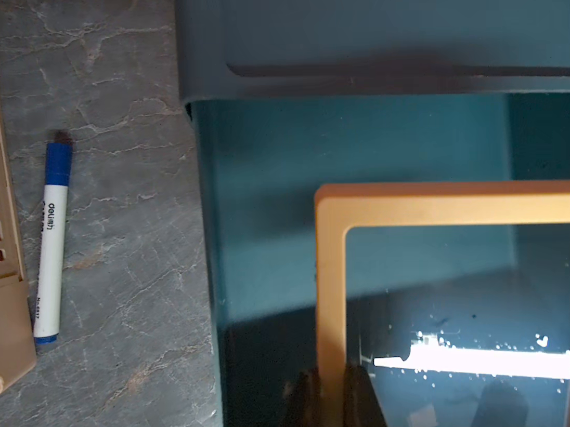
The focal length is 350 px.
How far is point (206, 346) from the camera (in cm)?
30.7
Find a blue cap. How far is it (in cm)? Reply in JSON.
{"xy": [60, 151], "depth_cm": 27.8}
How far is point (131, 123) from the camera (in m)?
0.307
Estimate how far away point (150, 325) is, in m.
0.297
